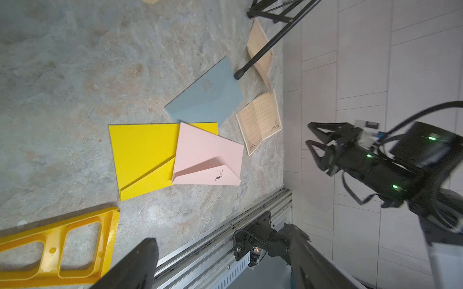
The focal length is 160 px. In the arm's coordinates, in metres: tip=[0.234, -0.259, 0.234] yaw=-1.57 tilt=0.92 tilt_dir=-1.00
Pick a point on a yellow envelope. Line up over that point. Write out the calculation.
Yellow envelope: pixel (143, 143)
Spot straight below the gripper: (116, 185)
Offset right in the picture: about 0.040 m
Offset up in the picture: about 0.060 m
Picture right, in the arm's axes = (cos(yaw), sin(yaw)) = (cos(-1.57), sin(-1.57)) = (0.001, -1.000)
Picture up, in the arm's axes = (-sin(yaw), cos(yaw)) = (1.000, 0.001)
Move = offset right * picture right + offset up * picture up = 0.040 * (0.001, -1.000) + 0.060 * (1.000, 0.001) = (0.060, -0.040) m
New position = tip + move = (0.234, -0.259) + (0.060, -0.040) = (0.294, -0.299) m
Distance to move = sqrt(0.060^2 + (-0.040)^2) = 0.072 m
Lined up before moving (within 0.02 m)? 0.072 >= 0.02, so no
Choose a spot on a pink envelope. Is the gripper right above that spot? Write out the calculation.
Pink envelope: pixel (208, 154)
Spot straight below the gripper: (116, 185)
Offset right in the picture: about 0.177 m
Offset up in the picture: about 0.037 m
Picture right, in the arm's axes = (cos(yaw), sin(yaw)) = (cos(-1.57), sin(-1.57)) = (0.001, -1.000)
Picture up, in the arm's axes = (-sin(yaw), cos(yaw)) = (1.000, 0.001)
Move = offset right * picture right + offset up * picture up = 0.177 * (0.001, -1.000) + 0.037 * (1.000, 0.001) = (0.037, -0.177) m
New position = tip + move = (0.234, -0.259) + (0.037, -0.177) = (0.271, -0.436) m
Distance to move = sqrt(0.037^2 + (-0.177)^2) = 0.181 m
Lined up (within 0.02 m)? 0.181 >= 0.02, so no
